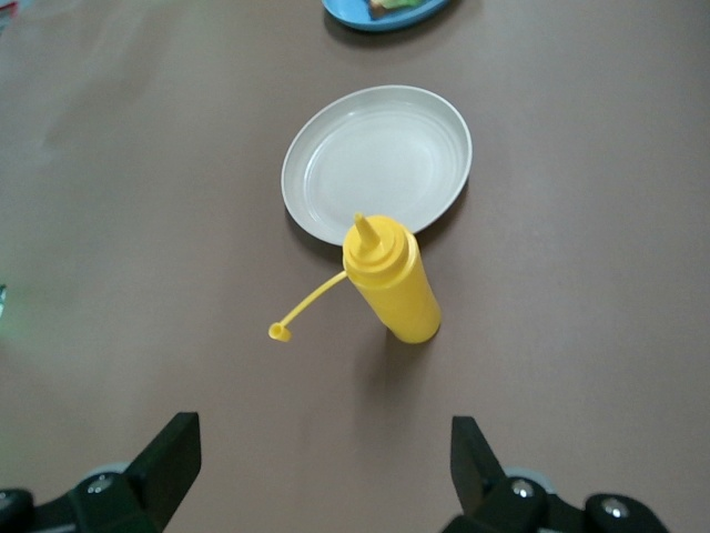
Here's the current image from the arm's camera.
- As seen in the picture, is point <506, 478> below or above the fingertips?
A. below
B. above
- A
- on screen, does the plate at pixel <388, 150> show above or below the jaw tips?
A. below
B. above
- B
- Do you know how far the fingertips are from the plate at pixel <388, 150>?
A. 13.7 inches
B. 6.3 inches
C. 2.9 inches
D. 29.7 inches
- A
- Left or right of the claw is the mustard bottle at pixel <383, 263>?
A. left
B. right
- B
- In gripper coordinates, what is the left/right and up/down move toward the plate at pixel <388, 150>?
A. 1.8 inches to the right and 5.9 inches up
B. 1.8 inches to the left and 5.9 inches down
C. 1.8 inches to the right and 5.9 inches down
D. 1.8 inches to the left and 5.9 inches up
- A
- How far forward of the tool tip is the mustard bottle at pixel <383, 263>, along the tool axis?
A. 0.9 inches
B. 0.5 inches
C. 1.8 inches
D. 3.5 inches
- D
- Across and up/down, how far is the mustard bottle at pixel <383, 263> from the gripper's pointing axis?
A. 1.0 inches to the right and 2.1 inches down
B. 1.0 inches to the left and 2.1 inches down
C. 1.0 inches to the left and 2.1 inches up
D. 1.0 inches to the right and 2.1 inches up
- D
